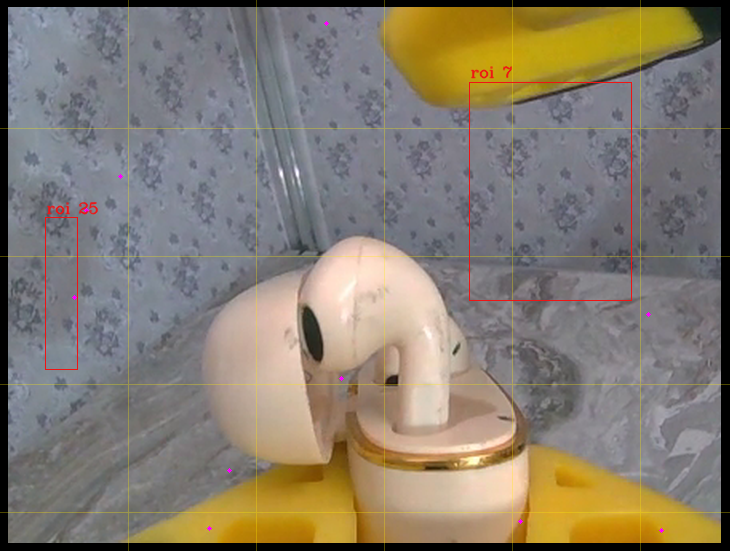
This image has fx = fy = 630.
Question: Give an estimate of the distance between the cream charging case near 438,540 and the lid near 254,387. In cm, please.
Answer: Around 2.7 cm, point to point.

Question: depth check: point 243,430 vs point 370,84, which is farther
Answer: Point 370,84 is more distant.

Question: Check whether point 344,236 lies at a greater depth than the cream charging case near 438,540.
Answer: Yep.

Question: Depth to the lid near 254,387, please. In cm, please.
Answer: 7.3 cm or so.

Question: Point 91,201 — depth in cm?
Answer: It's about 61.1 cm away.

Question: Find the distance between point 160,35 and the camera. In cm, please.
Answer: I'd say 66.5 cm.

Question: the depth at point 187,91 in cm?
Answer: Roughly 70.3 cm.

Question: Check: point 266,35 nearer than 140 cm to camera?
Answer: Yep.

